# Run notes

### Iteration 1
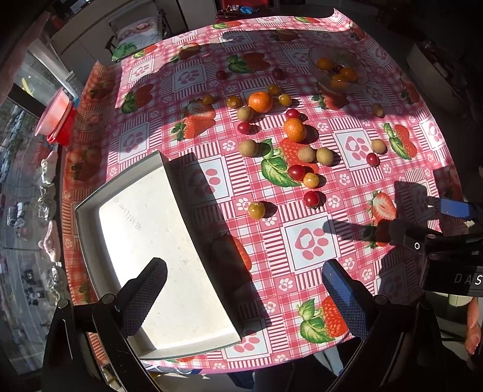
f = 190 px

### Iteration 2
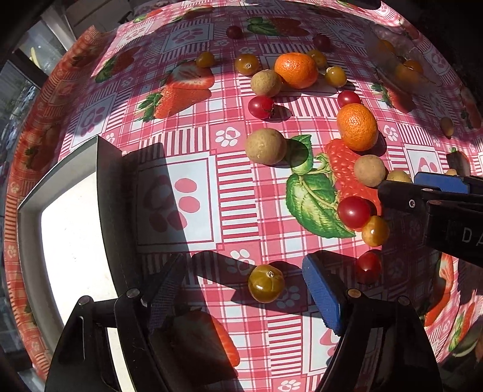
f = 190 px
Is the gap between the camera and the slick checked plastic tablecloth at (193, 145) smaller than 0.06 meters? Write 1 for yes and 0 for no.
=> 0
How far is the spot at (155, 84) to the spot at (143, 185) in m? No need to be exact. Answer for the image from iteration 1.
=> About 0.25 meters.
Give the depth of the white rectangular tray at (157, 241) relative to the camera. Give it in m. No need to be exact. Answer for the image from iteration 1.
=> About 0.26 meters.
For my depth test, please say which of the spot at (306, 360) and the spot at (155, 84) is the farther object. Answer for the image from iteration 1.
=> The spot at (155, 84).
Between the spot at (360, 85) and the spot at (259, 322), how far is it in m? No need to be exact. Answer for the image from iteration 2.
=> About 0.25 meters.
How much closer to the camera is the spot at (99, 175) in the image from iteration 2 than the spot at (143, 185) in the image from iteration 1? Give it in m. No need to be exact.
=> 0.17 meters.
